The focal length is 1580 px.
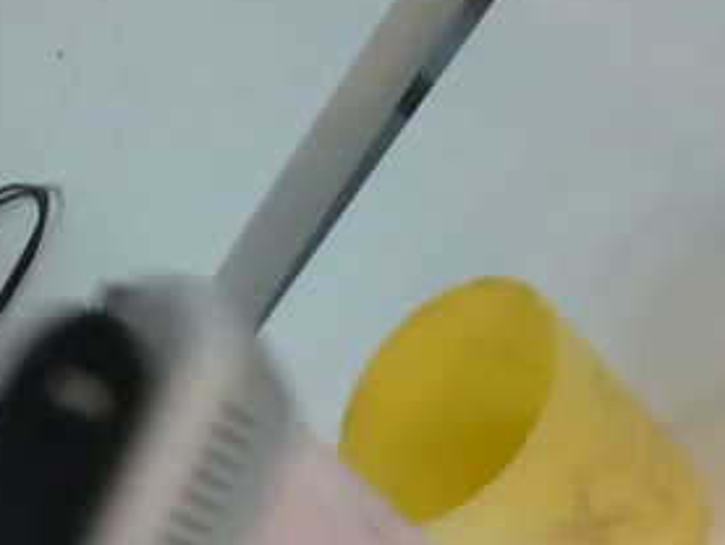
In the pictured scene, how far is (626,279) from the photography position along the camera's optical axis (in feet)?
1.822

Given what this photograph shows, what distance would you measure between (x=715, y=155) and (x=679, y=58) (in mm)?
59

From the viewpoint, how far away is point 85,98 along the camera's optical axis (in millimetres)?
985

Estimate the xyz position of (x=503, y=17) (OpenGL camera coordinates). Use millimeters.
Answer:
(62, 113, -706)

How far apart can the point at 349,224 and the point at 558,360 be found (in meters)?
0.288

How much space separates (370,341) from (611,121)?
12.6cm

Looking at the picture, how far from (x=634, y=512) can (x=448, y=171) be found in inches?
9.88

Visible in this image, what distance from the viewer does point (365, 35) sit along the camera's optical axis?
78.8 centimetres

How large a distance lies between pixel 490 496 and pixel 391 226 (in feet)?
0.893

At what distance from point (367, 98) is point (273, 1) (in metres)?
0.120

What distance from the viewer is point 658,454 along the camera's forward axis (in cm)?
45.0

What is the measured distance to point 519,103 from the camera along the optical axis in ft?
2.166

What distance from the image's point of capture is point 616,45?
63.6 centimetres

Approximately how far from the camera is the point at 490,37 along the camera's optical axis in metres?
0.702

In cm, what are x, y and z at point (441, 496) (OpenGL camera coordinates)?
(2.3, -6.6, -47.1)

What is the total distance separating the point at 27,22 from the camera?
1.134 metres

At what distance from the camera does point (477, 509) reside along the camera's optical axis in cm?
41.5

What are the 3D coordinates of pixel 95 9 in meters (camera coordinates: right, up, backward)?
(-0.179, 0.177, -1.054)
